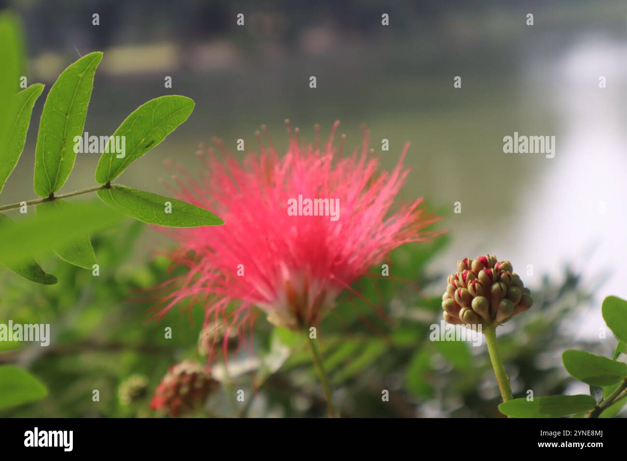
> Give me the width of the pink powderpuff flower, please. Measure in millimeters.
Width-wise, the pink powderpuff flower comes in at 58 millimetres.
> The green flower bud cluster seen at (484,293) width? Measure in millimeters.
A grasp on the green flower bud cluster seen at (484,293) requires a jaw opening of about 14 millimetres.
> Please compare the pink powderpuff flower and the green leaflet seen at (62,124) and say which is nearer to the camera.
From the camera's viewpoint, the closer of the pink powderpuff flower and the green leaflet seen at (62,124) is the green leaflet.
